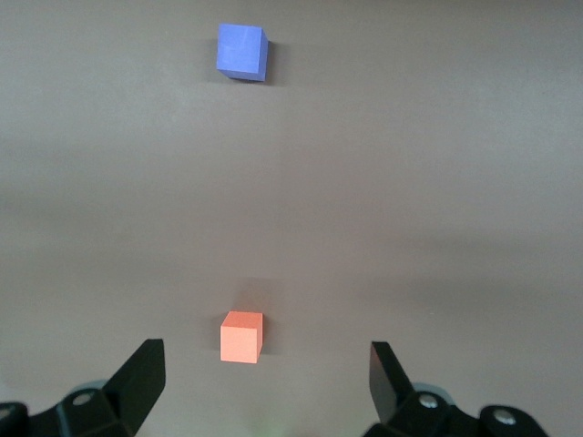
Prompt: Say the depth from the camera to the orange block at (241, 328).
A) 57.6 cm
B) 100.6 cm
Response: A)

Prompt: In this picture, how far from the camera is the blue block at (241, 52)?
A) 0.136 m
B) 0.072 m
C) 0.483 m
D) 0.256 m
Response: C)

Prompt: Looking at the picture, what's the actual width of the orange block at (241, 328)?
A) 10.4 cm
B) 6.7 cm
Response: B)

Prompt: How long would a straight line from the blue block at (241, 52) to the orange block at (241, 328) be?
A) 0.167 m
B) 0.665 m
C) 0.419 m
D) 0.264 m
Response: C)

